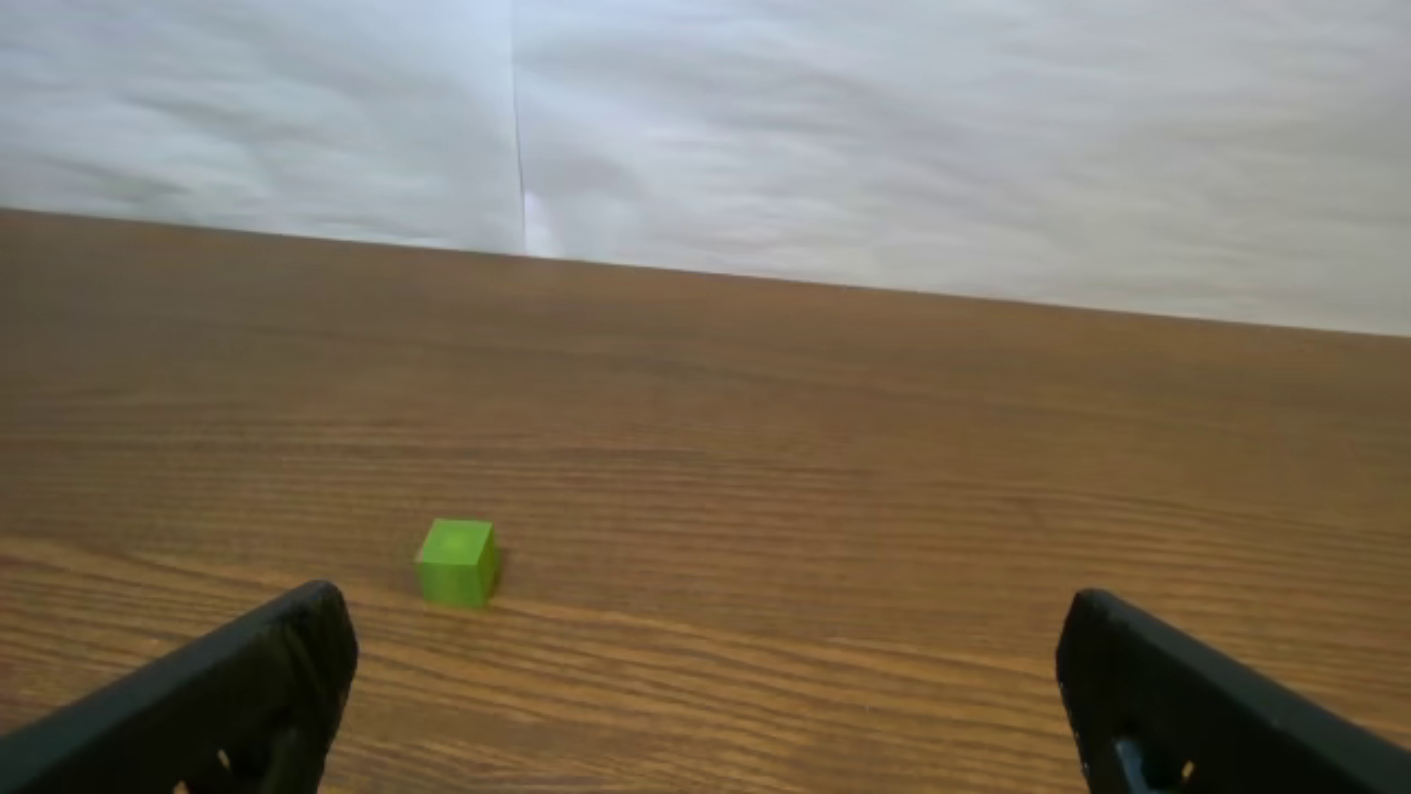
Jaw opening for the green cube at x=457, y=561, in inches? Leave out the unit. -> 1.3
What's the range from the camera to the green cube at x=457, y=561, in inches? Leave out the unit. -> 12.1
